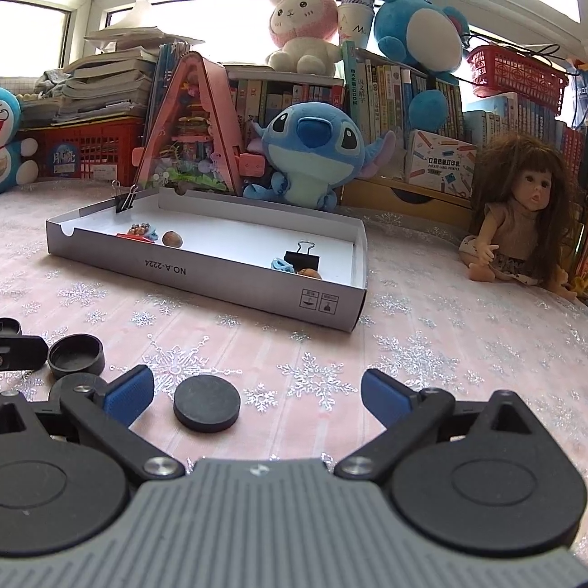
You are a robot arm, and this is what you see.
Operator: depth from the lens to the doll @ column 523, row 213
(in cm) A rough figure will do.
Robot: 37 centimeters
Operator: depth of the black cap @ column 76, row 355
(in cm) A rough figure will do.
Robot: 17 centimeters
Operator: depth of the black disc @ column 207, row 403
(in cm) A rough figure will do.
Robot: 15 centimeters
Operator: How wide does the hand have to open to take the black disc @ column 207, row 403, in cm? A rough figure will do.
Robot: 3 centimeters
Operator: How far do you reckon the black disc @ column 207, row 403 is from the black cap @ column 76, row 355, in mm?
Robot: 82 millimeters
